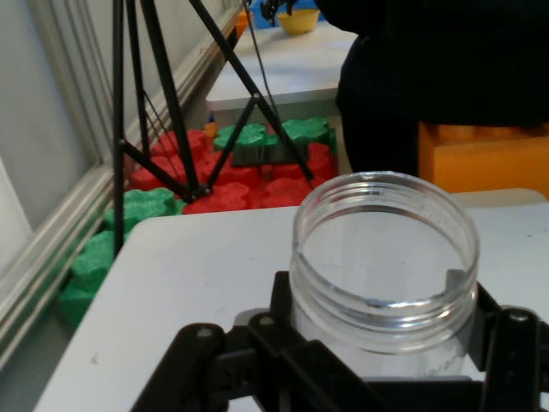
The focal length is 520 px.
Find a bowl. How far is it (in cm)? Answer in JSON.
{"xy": [302, 21], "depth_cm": 178.1}
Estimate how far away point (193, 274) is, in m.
0.670
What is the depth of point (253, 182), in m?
1.017
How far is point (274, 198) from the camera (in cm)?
92.9
